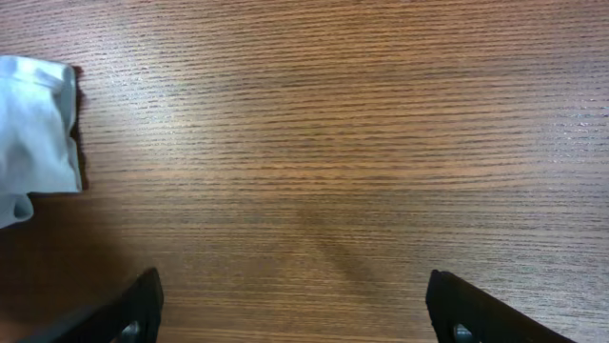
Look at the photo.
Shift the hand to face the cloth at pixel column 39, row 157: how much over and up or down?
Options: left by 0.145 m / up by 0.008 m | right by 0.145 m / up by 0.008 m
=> left by 0.145 m / up by 0.008 m
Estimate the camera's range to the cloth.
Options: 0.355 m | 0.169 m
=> 0.169 m
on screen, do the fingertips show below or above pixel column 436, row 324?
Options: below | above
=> above
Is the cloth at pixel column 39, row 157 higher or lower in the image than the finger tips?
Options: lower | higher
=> higher
